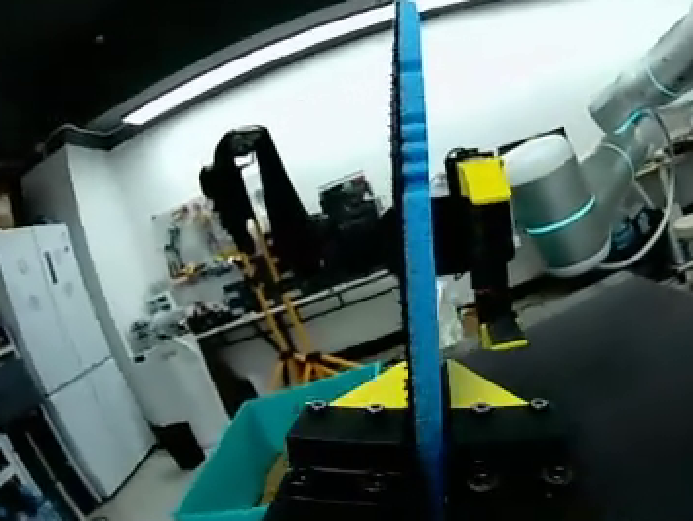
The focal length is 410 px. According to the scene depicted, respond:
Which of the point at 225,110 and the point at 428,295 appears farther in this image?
the point at 225,110

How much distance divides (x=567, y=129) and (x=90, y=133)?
422.5 cm

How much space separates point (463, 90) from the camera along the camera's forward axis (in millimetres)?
2937

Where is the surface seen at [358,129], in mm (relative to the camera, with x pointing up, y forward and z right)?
(1004, 3084, 72)

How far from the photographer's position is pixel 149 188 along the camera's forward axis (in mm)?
3430

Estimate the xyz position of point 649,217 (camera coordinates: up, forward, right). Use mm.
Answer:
(211, 1966, 1782)

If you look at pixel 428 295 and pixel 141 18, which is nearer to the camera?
pixel 428 295

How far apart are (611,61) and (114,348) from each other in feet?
15.929

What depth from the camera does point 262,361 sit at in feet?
11.215

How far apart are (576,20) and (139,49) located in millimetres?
3797

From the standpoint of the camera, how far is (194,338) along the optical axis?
2.848 meters

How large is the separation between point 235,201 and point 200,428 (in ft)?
5.695

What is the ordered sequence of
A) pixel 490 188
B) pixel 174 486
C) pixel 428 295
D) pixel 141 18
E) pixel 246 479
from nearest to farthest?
1. pixel 428 295
2. pixel 490 188
3. pixel 246 479
4. pixel 174 486
5. pixel 141 18

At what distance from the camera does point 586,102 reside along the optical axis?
2.829m

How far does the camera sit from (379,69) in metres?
3.004

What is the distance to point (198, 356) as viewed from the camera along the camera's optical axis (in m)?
2.783

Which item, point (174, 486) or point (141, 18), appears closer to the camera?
point (174, 486)

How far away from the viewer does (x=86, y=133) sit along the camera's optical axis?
10.210 feet

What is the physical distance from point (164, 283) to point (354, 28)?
8.660 feet

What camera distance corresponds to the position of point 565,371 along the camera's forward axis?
2.200 ft

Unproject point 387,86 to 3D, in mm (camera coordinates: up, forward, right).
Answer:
(1350, 3012, 288)

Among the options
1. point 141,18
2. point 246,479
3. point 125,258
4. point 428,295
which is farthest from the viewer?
point 125,258

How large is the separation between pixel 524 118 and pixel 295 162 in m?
1.862
